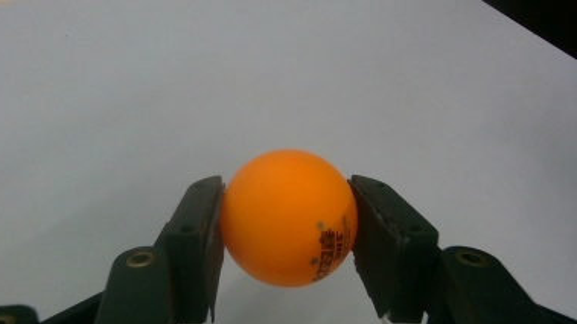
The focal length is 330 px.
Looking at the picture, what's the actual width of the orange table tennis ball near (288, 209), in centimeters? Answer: Approximately 3 cm
